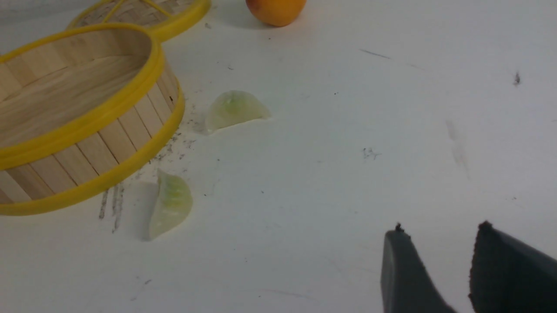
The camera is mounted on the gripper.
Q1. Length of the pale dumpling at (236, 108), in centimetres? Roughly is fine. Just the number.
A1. 5

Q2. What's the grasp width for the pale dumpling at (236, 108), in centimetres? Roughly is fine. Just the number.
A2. 3

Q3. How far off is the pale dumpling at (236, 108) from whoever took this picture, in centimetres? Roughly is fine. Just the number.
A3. 37

